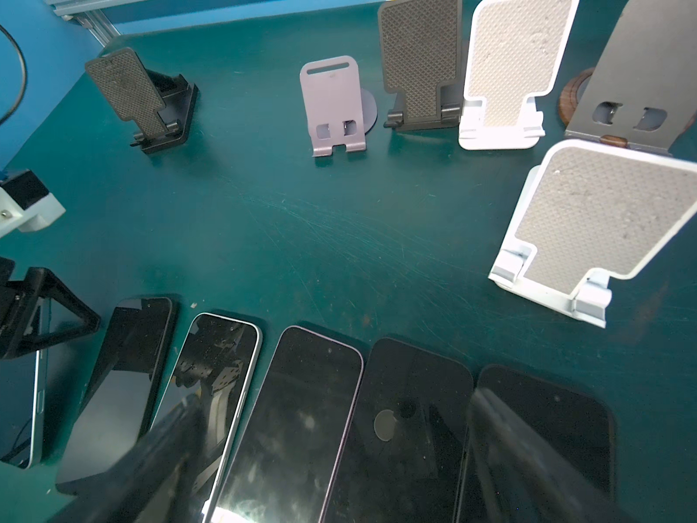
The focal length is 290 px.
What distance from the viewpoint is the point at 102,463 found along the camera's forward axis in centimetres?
23.5

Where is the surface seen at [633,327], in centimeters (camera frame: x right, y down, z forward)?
(18.3, 3.9, 20.5)

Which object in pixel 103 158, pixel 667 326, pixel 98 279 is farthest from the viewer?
pixel 103 158

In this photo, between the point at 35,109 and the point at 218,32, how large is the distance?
36.6 cm

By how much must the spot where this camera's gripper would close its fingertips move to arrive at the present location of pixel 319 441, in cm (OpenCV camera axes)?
(-1.4, 7.2, 11.4)

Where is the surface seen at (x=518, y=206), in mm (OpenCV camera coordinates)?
(135, -42, 243)

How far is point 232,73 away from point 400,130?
0.965 feet

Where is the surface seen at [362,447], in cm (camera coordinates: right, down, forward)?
(0.9, 11.5, 20.5)

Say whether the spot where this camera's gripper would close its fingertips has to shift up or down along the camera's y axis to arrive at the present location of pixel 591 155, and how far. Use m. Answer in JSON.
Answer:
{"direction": "up", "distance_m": 0.093}

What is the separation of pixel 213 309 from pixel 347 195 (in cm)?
16.3

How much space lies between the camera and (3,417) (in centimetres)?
26.1

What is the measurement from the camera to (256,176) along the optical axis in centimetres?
32.6

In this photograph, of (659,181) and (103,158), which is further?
(103,158)

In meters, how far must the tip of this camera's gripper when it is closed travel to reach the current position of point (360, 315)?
0.15

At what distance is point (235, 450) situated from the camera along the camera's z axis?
0.22 metres

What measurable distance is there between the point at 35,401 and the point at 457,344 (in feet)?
1.21

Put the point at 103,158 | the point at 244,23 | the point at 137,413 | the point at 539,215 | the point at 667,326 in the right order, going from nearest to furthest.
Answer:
the point at 539,215
the point at 667,326
the point at 137,413
the point at 103,158
the point at 244,23

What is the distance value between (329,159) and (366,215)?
0.08 m

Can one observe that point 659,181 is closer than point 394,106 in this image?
Yes

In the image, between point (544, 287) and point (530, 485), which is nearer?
point (530, 485)

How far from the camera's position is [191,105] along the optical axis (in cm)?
39.8

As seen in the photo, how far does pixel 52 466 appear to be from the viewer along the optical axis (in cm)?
24.5

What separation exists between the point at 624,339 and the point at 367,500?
0.19 meters

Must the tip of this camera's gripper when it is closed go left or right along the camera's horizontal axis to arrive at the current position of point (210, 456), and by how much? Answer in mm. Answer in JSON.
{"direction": "left", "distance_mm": 96}

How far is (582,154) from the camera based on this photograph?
15.2 cm

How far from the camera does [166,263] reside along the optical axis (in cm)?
30.3

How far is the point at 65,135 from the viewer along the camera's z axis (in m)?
0.45
